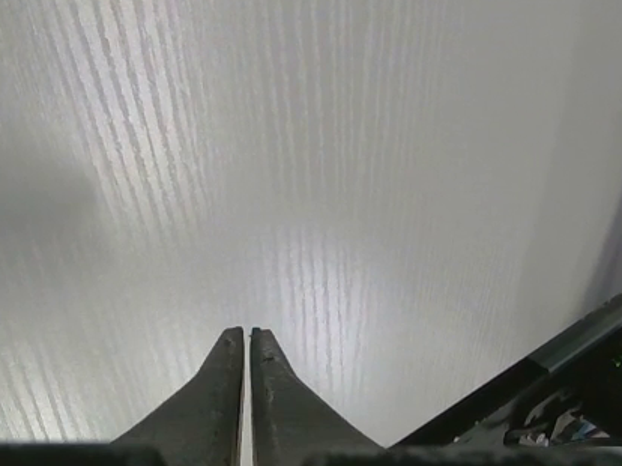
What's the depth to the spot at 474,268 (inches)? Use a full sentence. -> The estimated depth of the spot at 474,268 from the camera is 12 inches.
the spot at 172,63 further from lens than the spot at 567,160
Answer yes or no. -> No
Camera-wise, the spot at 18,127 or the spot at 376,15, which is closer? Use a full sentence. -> Measured from the camera, the closer of the spot at 18,127 and the spot at 376,15 is the spot at 18,127.
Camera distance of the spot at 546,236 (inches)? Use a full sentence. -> From the viewpoint of this photo, the spot at 546,236 is 14 inches away.
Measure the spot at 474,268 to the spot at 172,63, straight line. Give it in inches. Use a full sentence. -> The spot at 474,268 and the spot at 172,63 sit about 8 inches from each other.
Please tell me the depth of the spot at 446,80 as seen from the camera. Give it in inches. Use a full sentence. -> The z-distance from the camera to the spot at 446,80 is 9 inches.
